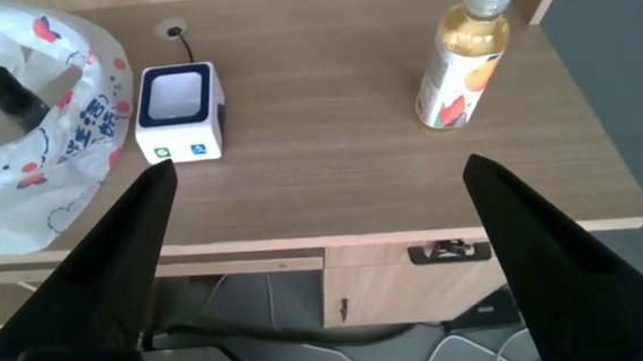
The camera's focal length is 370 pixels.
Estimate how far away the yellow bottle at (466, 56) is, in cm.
37.0
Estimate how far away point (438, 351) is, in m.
1.003
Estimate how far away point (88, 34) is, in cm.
49.3
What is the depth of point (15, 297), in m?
0.922
